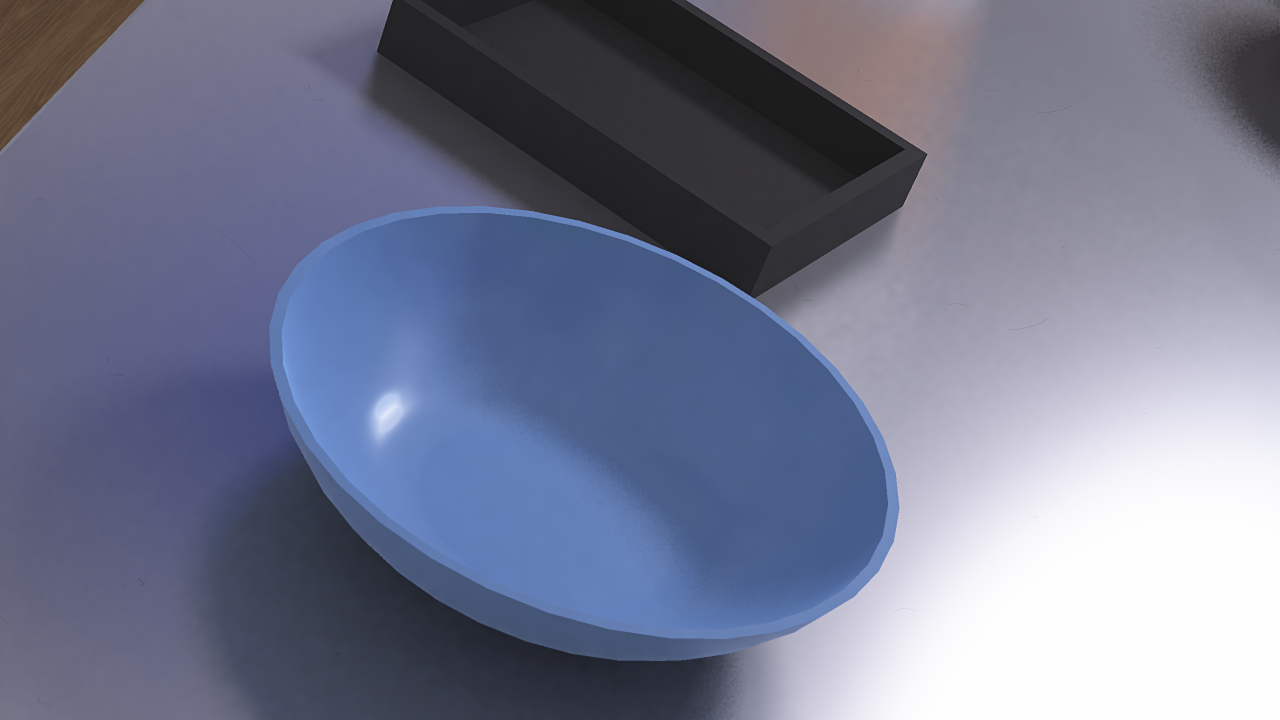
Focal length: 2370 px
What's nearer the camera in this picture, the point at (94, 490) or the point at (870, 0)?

The point at (94, 490)

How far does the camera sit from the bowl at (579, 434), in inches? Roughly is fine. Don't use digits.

Twenty-five inches

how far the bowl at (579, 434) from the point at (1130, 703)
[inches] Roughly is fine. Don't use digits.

Six inches

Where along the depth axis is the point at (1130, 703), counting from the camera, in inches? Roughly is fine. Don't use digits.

Twenty-five inches

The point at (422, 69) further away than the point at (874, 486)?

Yep

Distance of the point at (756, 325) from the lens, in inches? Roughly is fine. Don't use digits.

Twenty-five inches

